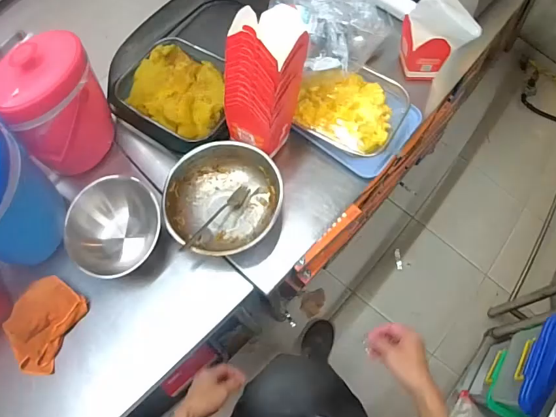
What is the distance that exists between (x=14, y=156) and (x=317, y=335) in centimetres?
116.9

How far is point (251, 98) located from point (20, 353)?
658 millimetres

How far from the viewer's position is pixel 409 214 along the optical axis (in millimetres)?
1566

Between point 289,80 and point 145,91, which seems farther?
point 145,91

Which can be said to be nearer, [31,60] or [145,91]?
[31,60]

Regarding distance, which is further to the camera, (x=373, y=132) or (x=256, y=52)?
(x=373, y=132)

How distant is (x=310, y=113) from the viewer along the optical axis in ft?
2.588

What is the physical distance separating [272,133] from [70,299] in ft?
1.613

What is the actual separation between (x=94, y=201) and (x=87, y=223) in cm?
5.5

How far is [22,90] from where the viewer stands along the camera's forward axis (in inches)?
23.06

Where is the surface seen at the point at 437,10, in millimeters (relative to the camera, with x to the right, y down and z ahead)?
(306, -377, 662)

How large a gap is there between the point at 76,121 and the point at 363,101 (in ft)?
1.864

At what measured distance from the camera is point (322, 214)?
2.505ft

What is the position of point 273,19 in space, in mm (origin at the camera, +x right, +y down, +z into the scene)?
(-10, -319, 627)

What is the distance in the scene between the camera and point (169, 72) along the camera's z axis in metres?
0.851

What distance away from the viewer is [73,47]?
0.624 metres

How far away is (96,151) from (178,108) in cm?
19.4

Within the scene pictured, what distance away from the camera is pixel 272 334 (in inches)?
55.66

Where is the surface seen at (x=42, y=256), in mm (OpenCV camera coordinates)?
(-472, 106, 705)

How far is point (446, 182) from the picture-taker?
160.4cm

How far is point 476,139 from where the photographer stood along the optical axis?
5.498 feet
